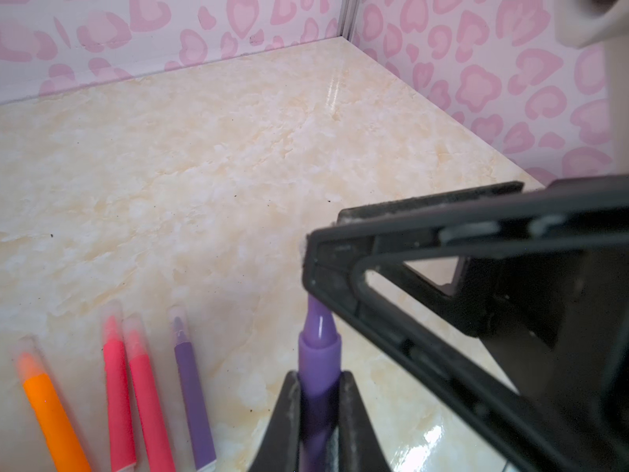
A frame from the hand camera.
Which one is closer up, pixel (211, 37) or pixel (434, 175)? -> Pixel (434, 175)
Give me the depth of pixel (374, 114). Round it. Spell it out. -> Fifty-two centimetres
Looking at this photo, what's the depth of pixel (157, 265)? Round it. Spell it out. -> Thirty centimetres
Which is further off, pixel (228, 279) or pixel (224, 189)? -> Pixel (224, 189)
